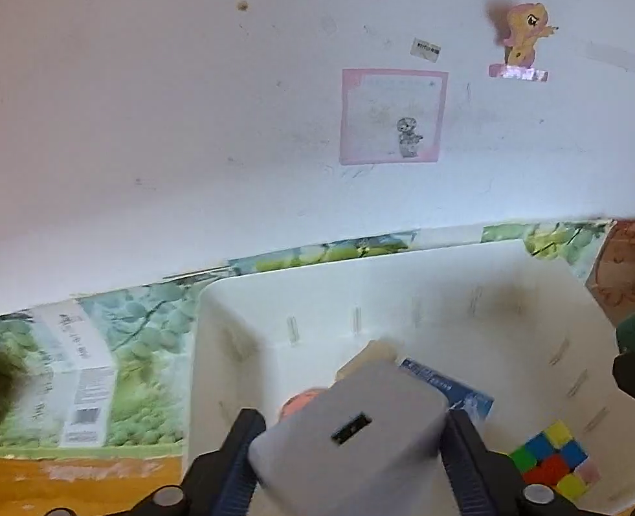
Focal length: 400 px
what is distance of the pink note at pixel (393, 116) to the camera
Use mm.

259 millimetres.

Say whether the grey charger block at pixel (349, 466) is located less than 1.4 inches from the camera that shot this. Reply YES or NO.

NO.

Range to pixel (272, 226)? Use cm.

30.2 centimetres.

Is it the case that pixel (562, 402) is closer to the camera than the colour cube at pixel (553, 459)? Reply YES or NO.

NO.

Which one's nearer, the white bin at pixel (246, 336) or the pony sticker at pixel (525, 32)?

The pony sticker.

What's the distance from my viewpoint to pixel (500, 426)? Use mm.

279 millimetres.

